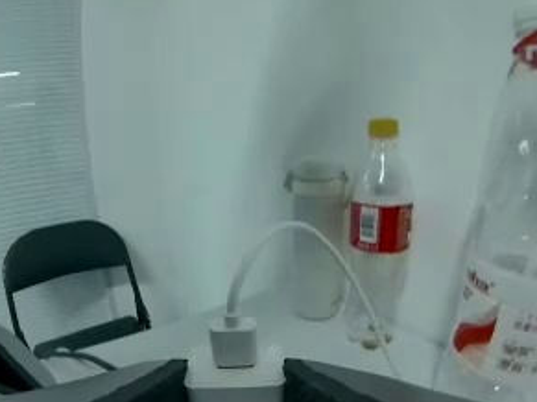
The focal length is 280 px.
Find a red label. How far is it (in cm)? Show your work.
Location: (375, 227)
Edge pixels: (380, 252), (381, 207)
Size in the image = √((381 - 380)² + (252 - 207)²) = 45 px
True size ≈ 4.2 cm
Distance from the camera = focal length × true size / size in the image = 280 × 4.2 / 45 = 26.1 cm
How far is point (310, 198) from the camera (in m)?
0.32
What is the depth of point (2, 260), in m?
0.85
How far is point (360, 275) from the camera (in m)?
0.28
